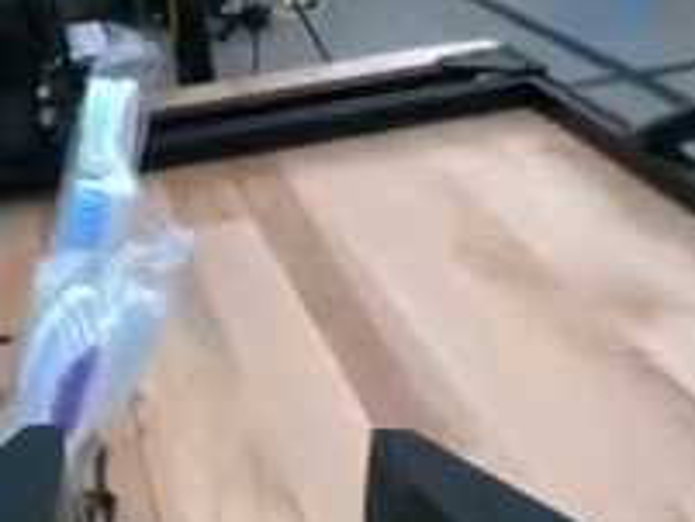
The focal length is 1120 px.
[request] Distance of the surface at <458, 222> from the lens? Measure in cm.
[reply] 67.7 cm.
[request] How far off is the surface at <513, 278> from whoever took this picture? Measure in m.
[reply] 0.612 m.
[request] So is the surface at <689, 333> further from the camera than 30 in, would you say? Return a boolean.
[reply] False
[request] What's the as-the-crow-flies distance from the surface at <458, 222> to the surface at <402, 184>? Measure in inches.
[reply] 2.7 in.
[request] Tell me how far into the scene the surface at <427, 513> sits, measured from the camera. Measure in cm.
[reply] 8.9 cm.
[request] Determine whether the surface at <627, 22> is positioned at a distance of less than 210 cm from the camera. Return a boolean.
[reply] False
